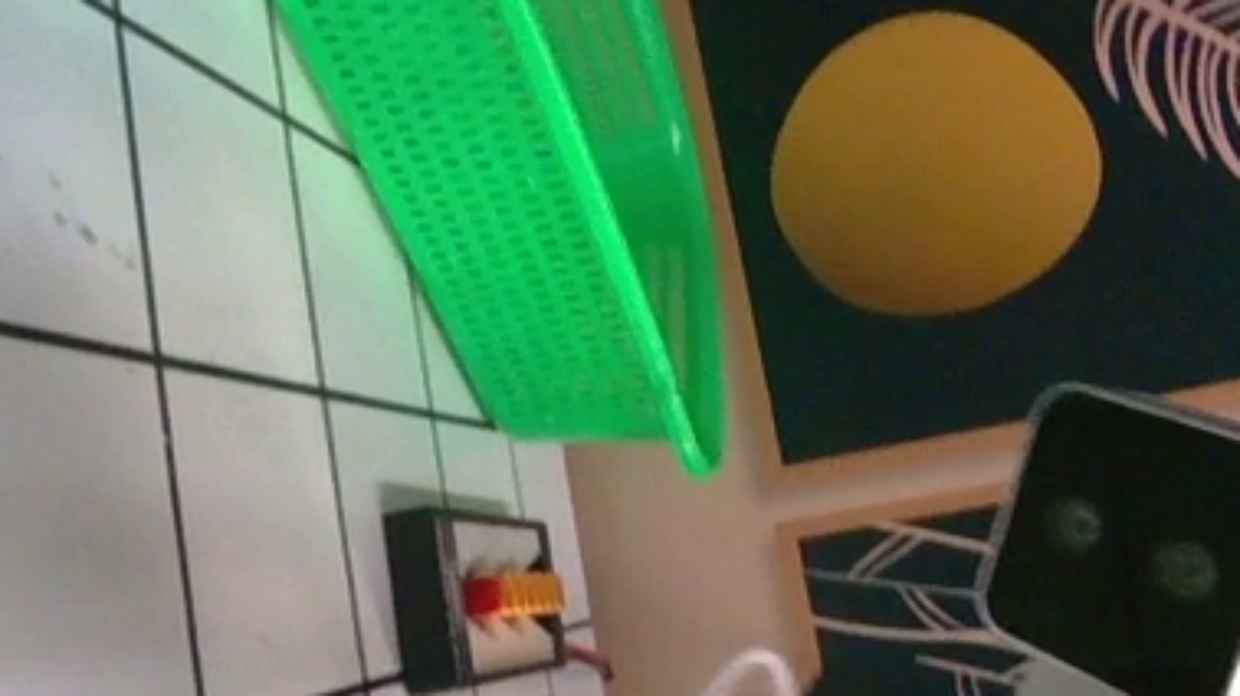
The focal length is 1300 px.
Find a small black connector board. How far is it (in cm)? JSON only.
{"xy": [451, 556], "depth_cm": 47.7}
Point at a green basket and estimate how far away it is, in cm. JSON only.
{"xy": [487, 47], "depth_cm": 44.3}
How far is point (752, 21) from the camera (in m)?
0.785
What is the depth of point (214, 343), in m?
0.382
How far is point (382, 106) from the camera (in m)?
0.475
